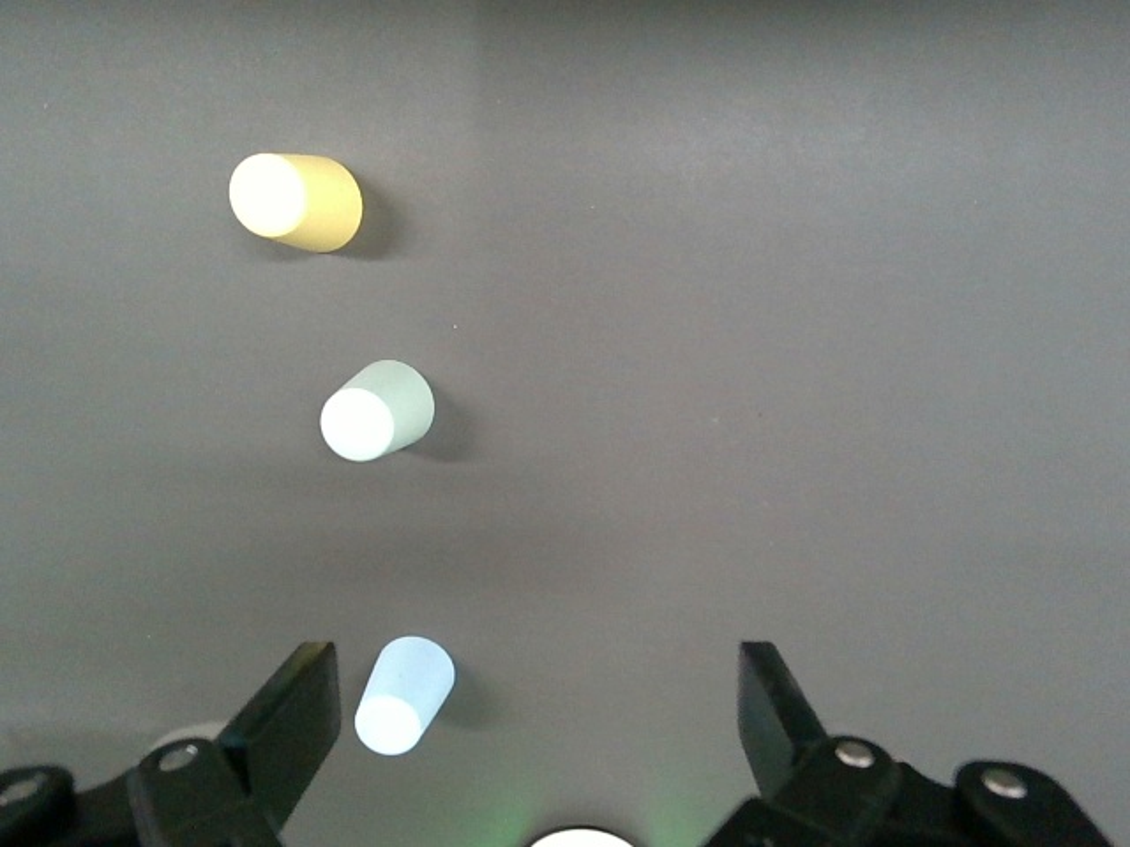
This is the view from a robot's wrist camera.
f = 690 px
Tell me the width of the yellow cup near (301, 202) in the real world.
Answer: It's about 6.5cm across.
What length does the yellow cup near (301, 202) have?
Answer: Best guess, 10.0cm.
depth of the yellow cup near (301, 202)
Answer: Looks like 48.0cm.
